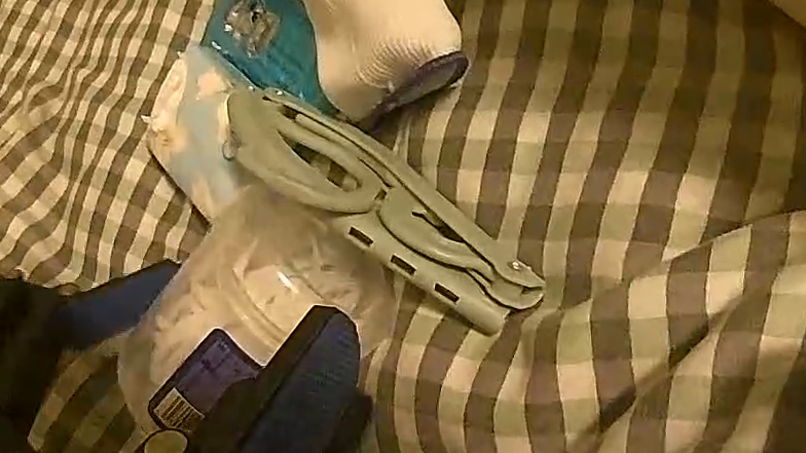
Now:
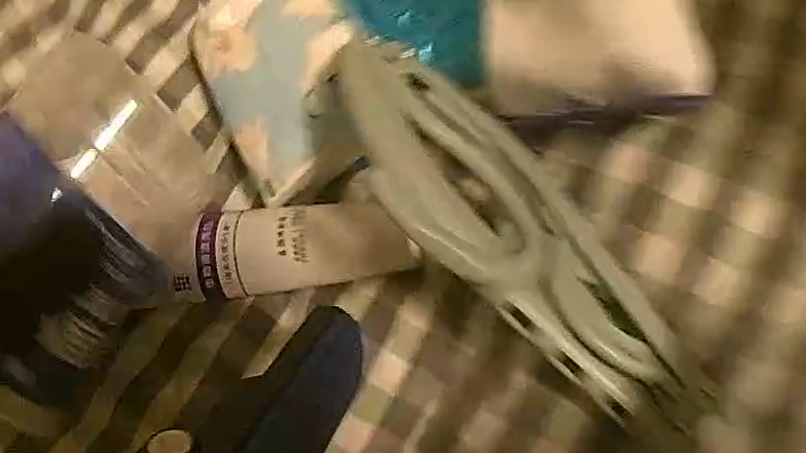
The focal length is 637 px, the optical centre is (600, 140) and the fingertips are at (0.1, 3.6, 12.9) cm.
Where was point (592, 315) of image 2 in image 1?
[422, 232]
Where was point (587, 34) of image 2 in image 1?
[368, 40]
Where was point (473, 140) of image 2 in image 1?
[333, 141]
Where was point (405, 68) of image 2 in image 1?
[280, 102]
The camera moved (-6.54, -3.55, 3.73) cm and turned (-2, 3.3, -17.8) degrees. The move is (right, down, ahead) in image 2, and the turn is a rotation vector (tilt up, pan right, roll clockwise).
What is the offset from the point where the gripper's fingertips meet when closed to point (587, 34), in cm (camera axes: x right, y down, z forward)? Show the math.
Same point in image 1: (368, 40)
Lens distortion: small
Corrected for the turn = (368, 40) rotated by (2, -3.3, 17.8) degrees = (371, -59)
Shift in x = 371 - 587 = -216 px
Pixels from centre = 371 - 600 = -229 px
Depth = (focal length * move right - pixels from centre * move ahead) / shift = (637 * (-6.54) - (-229) * 3.73) / (-216) = (-4165.98 - (-854.17)) / (-216) = -3311.81 / (-216) = 15.3 cm
Right of the camera = (x - centre x) * depth / focal length = (587 - 600) * 15.3 / 637 = -0.3 cm
Down from the camera = (y - centre y) * depth / focal length = (34 - 140) * 15.3 / 637 = -2.5 cm
Offset = (right, down, depth) - fingertips = (-0.3, -2.5, 15.3) - (0.1, 3.6, 12.9) = (-0.4, -6.1, 2.4) cm
If I closed now, would that point be between the fingertips? no
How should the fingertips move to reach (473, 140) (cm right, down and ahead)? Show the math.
Same point in image 1: (333, 141)
Lens distortion: too large to triangulate
Estimated depth ~ 15.2 cm
Right of the camera = (x - centre x) * depth / focal length = (473 - 600) * 15.2 / 637 = -3.0 cm
Down from the camera = (y - centre y) * depth / focal length = (140 - 140) * 15.2 / 637 = 0.0 cm
Offset = (right, down, depth) - fingertips = (-3.0, 0.0, 15.2) - (0.1, 3.6, 12.9) = (-3.1, -3.6, 2.3) cm
If I closed now, would that point be between the fingertips? no
